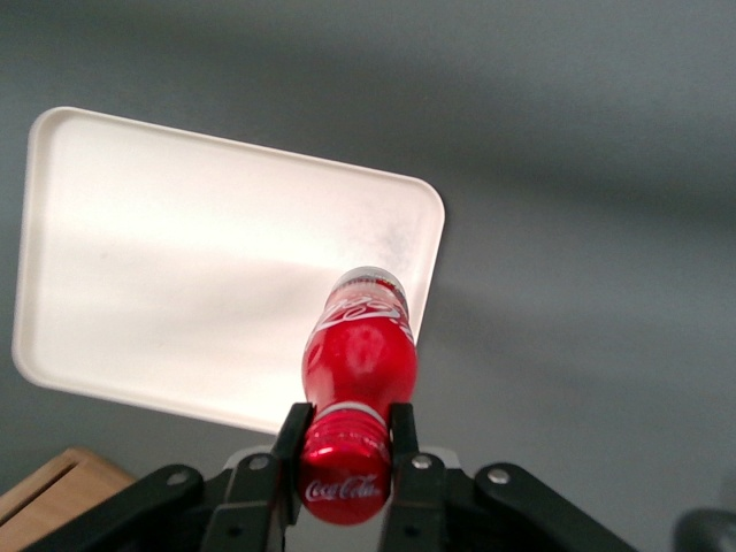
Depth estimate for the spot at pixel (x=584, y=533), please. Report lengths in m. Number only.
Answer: 0.08
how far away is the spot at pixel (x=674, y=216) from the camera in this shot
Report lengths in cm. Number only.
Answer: 40
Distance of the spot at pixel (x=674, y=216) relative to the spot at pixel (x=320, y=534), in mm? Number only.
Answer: 467
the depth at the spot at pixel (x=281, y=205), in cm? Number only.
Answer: 41
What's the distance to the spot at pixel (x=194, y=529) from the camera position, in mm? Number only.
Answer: 78
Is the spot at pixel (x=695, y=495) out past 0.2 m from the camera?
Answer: yes
